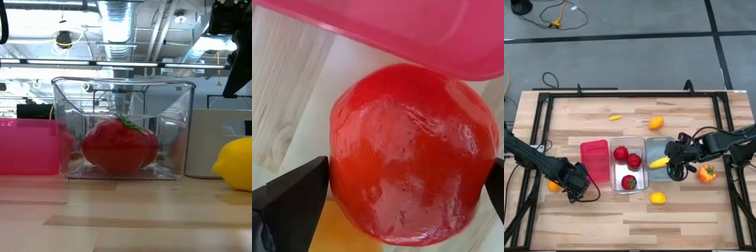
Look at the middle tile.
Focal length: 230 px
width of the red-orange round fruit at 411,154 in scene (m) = 0.064
